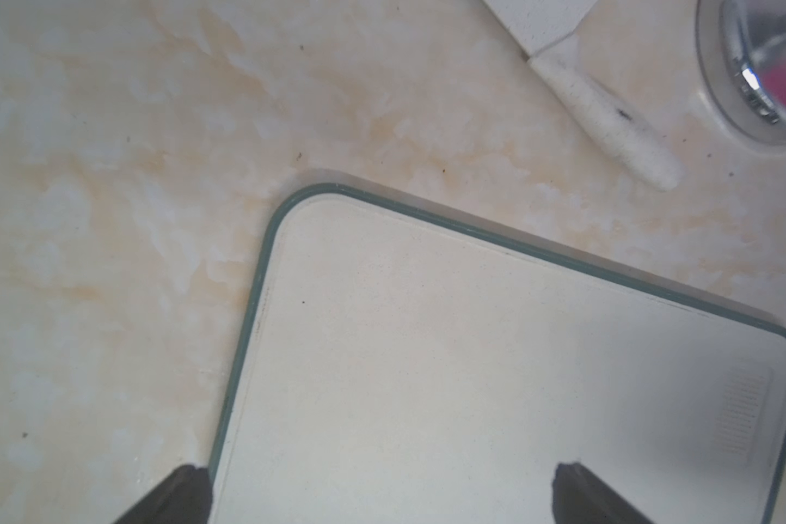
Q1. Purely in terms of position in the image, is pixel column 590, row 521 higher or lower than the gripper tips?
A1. Pixel column 590, row 521 is lower in the image.

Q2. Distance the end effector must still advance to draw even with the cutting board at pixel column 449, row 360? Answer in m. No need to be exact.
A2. Close to 0.11 metres.

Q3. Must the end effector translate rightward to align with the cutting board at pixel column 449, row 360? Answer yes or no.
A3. Yes.

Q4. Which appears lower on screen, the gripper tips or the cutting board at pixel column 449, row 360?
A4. In the photo, the gripper tips appear lower than the cutting board at pixel column 449, row 360.

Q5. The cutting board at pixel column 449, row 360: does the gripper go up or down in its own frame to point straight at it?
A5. Move the gripper down.

